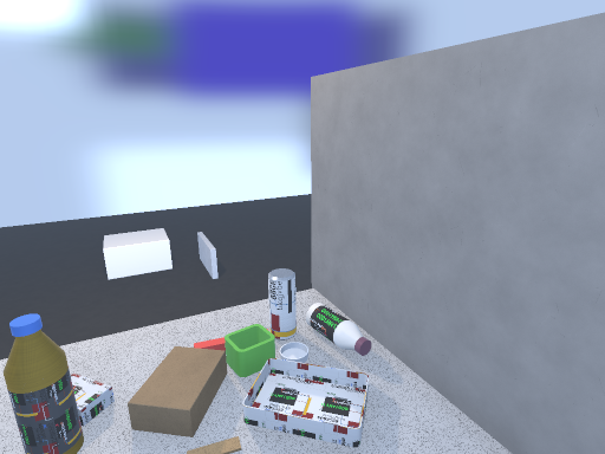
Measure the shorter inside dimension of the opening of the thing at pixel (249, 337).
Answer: 52mm
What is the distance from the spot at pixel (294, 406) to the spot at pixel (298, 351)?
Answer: 134mm
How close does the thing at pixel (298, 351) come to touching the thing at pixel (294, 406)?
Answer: 25mm
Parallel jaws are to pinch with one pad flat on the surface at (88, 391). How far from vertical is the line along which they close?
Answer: 0 deg
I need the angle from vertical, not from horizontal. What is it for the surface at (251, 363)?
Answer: 0 deg
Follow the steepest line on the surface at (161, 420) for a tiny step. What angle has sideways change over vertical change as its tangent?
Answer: 0 deg
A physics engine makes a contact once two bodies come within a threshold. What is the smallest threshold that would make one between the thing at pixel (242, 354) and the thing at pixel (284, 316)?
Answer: 34mm
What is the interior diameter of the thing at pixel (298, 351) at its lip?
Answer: 48mm
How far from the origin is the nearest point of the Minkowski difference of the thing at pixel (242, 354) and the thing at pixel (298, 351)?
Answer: 8mm
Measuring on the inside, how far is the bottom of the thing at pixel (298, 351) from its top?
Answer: 11mm
